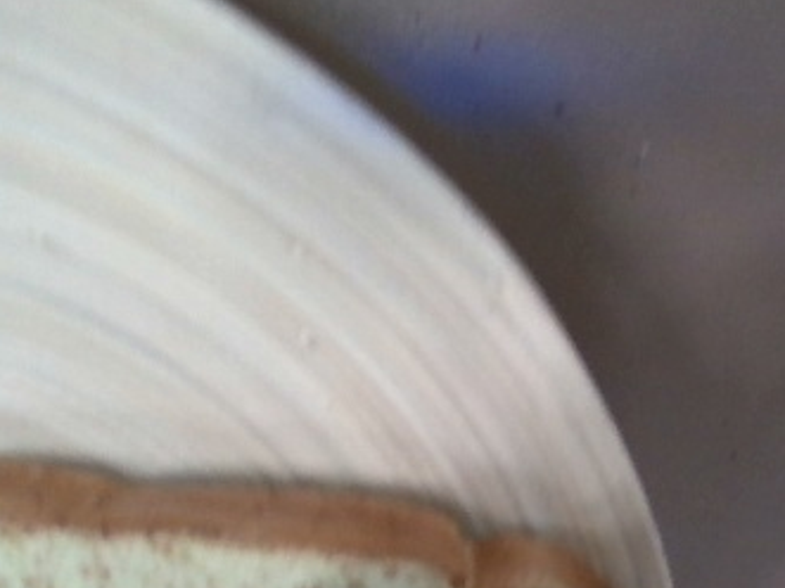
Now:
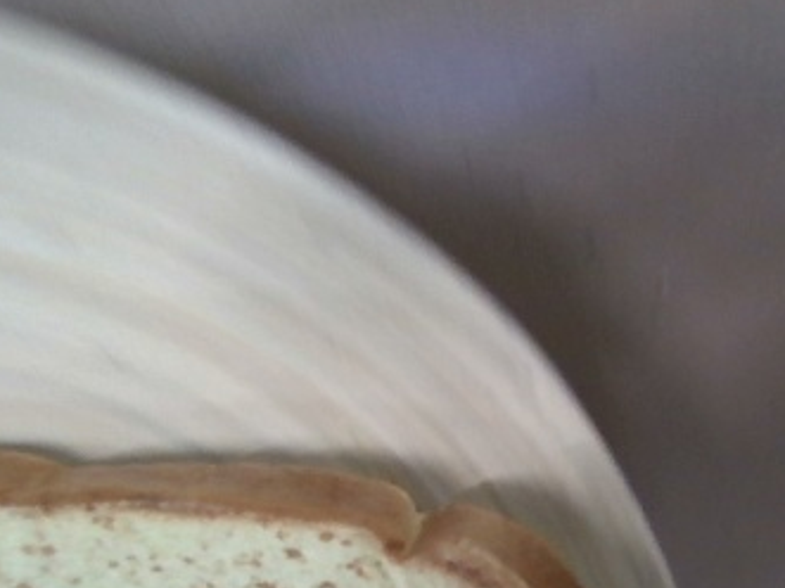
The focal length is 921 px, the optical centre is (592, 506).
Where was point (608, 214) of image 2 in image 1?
[569, 86]
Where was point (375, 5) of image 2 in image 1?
out of view
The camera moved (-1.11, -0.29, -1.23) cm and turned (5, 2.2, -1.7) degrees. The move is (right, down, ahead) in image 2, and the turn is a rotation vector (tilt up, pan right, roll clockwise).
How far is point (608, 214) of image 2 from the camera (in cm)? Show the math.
In image 1: (569, 86)
Lens distortion: small
Without the rotation = (569, 86) rotated by (-5, -2.2, 1.7) degrees = (546, 178)
Shift in x = 546 - 608 = -62 px
Pixels from centre = 546 - 592 = -46 px
Depth = (focal length × move right - pixels from centre × move ahead) / shift = (921 × (-1.11) - (-46) × (-1.23)) / (-62) = (-1022.31 - 56.58) / (-62) = -1078.89 / (-62) = 17.4 cm
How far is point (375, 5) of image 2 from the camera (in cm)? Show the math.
In image 1: out of view, so can't triangulate
Depth by eye ≈ 16.1 cm
